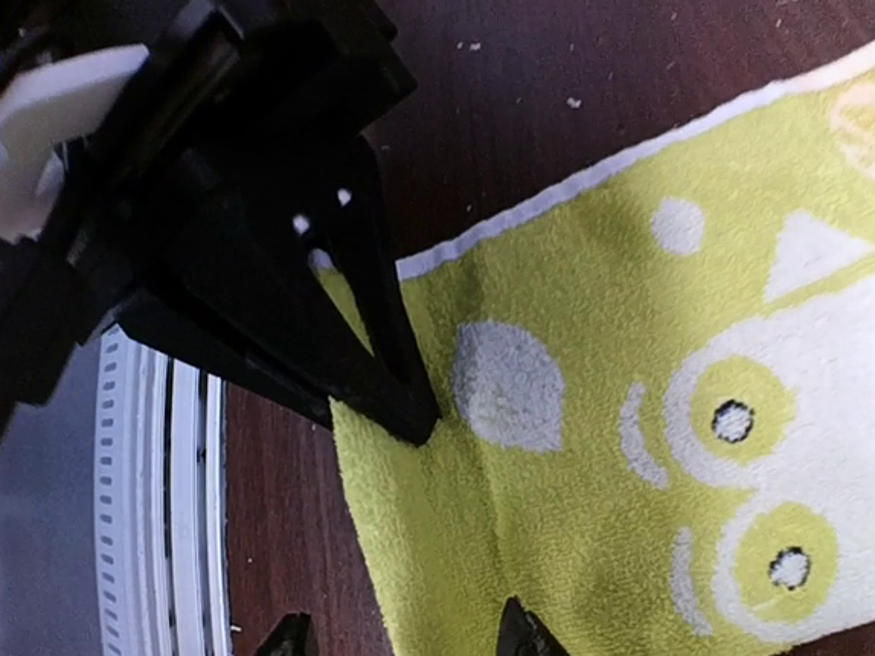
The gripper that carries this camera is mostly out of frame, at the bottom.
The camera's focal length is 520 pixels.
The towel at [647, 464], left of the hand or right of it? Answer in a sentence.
Pretty sure it's right.
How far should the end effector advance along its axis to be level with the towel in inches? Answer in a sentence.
The towel is 1.1 inches ahead.
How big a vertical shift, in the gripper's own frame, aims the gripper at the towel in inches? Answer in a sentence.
Nudge it 0.9 inches up.
